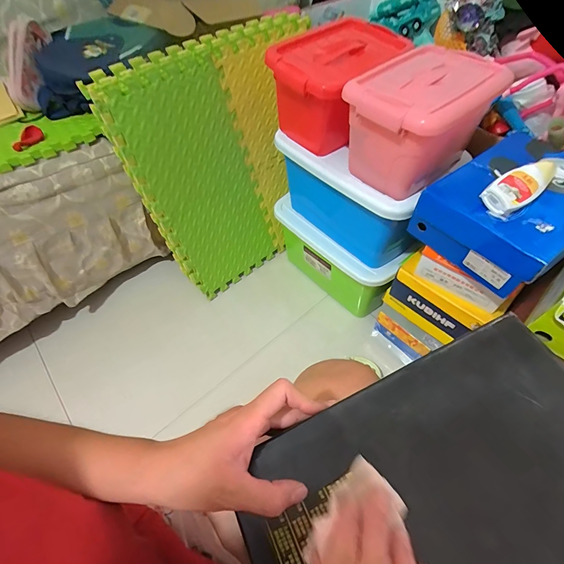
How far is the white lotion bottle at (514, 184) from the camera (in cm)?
51.8
